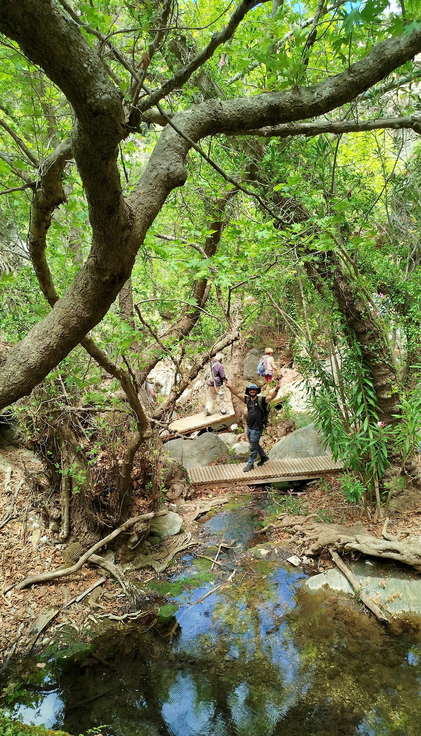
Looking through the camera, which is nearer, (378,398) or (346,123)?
(346,123)

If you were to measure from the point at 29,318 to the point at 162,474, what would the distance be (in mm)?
3245

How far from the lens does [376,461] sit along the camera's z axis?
195 inches

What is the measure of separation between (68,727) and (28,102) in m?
4.85

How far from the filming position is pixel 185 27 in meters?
2.08

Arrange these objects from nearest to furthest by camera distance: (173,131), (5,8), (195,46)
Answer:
(5,8) < (173,131) < (195,46)

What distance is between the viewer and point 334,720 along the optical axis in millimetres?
3027

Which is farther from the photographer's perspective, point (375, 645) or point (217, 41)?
point (375, 645)

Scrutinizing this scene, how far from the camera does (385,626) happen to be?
3938mm

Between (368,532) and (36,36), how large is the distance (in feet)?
18.3

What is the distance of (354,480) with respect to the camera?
211 inches

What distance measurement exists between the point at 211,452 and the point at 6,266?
18.9 feet

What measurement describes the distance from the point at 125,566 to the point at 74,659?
1.26 meters

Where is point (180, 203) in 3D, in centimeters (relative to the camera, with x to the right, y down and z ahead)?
(-44, -242, 592)

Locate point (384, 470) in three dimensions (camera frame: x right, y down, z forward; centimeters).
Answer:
(224, 132, 516)

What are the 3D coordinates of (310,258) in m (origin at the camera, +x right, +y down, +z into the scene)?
(1.00, -1.10, 4.03)

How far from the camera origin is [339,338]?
5.79m

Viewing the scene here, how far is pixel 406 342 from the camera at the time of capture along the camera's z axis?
534 cm

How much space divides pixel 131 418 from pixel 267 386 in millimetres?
3391

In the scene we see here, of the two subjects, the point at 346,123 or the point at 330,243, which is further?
the point at 330,243

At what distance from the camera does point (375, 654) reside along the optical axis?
11.9ft

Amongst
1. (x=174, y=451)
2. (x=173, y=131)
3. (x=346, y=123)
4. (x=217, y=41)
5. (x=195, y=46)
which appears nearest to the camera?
(x=217, y=41)

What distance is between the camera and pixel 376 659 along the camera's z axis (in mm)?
3562
